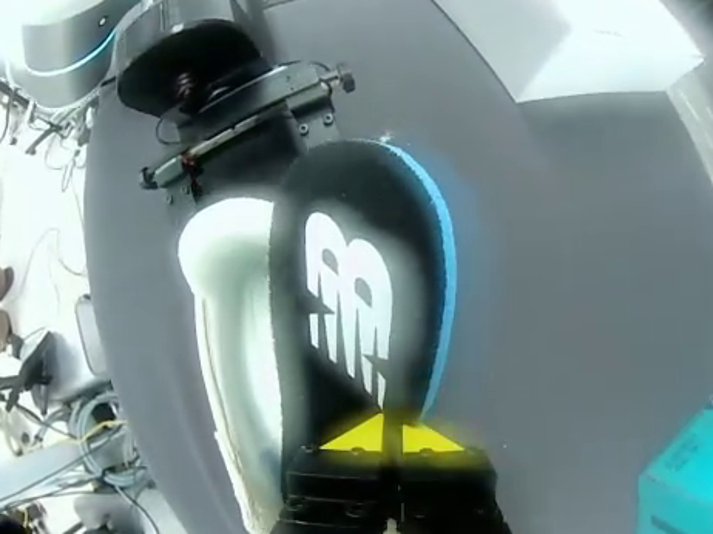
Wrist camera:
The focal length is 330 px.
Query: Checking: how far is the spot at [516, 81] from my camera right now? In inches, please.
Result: Roughly 8.5 in.
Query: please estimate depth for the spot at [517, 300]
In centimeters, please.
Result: Roughly 20.5 cm.
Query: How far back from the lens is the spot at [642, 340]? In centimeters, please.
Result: Approximately 19.6 cm.
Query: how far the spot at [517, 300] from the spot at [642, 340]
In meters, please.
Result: The distance is about 0.141 m.
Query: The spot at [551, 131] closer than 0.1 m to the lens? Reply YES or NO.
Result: NO.
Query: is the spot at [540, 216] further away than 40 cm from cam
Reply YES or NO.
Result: NO.
